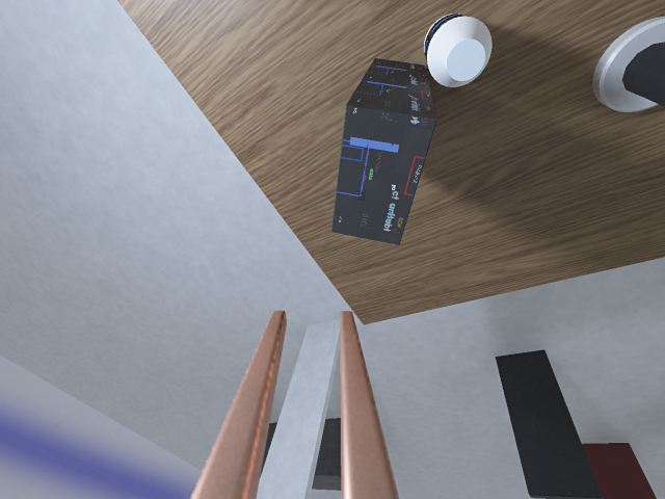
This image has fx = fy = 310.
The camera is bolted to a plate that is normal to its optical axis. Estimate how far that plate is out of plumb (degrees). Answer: 50 degrees.
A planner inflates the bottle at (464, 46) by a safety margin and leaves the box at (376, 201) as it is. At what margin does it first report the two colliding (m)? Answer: 0.005 m.
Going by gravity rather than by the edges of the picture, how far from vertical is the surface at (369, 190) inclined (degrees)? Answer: 90 degrees.
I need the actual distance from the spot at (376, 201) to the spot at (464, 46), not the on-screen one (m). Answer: 0.145 m.
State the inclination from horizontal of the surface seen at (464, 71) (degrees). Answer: 0 degrees.
